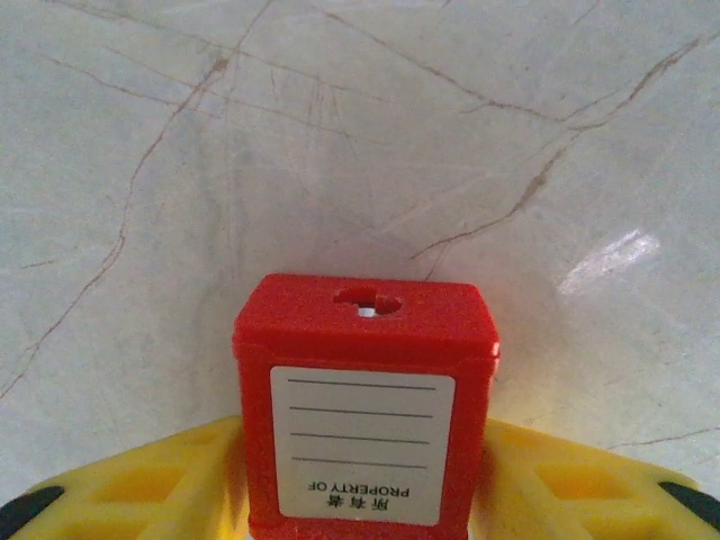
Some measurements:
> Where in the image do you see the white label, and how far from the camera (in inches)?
column 362, row 443, 2.7 inches
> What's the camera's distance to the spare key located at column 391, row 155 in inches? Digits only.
not visible
